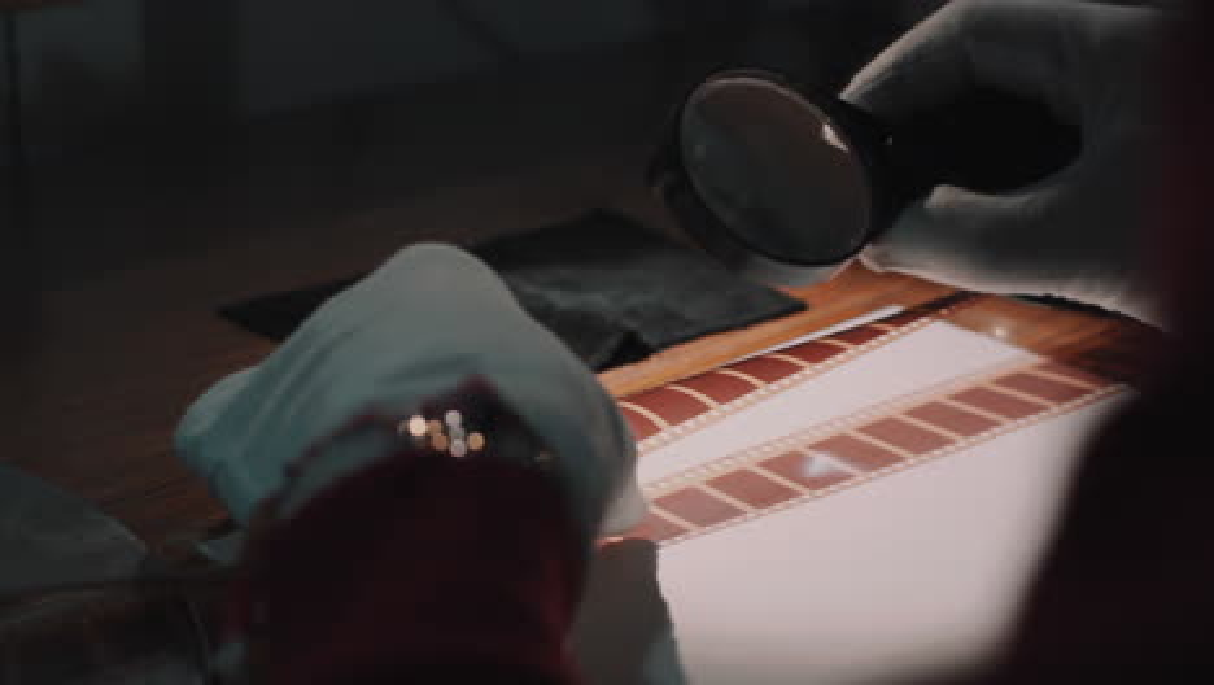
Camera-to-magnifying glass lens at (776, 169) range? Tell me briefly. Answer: About 87.0 centimetres.
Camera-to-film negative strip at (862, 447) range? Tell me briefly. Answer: About 97.3 centimetres.
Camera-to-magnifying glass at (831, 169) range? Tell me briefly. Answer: About 86.3 centimetres.
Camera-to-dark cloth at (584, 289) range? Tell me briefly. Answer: About 123.4 centimetres.
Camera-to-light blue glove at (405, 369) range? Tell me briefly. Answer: About 79.6 centimetres.
